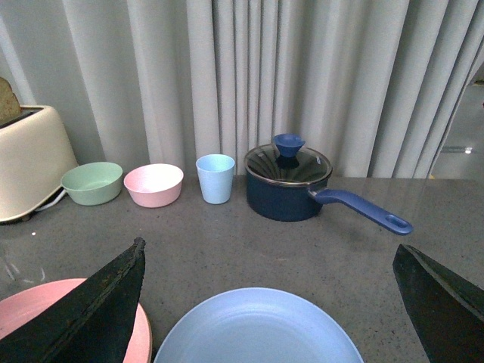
The pink plate at (23,306) lies to the gripper's left.
The axial distance from the jaws to the white plate at (251,324) is 6.3 inches.
Aiming the end effector at the pink plate at (23,306) requires, in the camera image, a move down.
